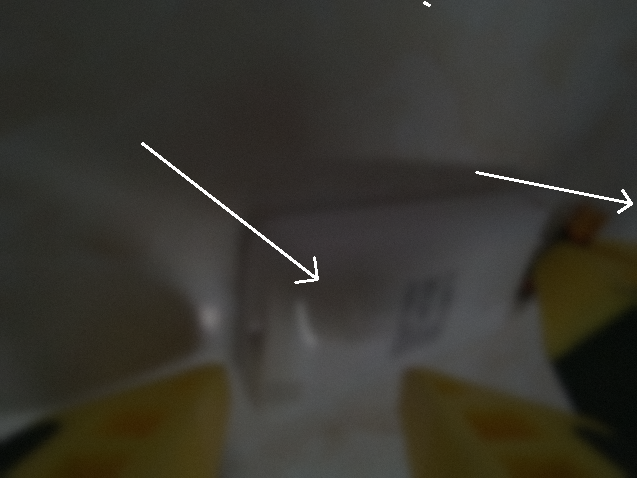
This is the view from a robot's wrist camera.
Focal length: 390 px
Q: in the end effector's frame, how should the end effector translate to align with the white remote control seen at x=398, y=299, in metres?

0.022 m right, 0.014 m up

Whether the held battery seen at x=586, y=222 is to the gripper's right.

yes

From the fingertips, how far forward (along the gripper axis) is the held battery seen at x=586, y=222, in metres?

approximately 0.060 m

